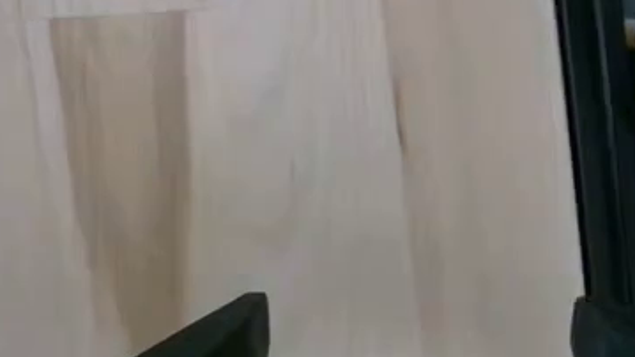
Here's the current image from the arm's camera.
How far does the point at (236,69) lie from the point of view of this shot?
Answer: about 149 mm
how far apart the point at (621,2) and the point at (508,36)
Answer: about 35 mm
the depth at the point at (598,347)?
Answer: about 88 mm
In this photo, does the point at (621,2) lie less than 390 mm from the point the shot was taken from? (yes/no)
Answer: yes
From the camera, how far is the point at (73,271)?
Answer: about 141 mm
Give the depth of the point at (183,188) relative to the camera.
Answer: about 145 mm
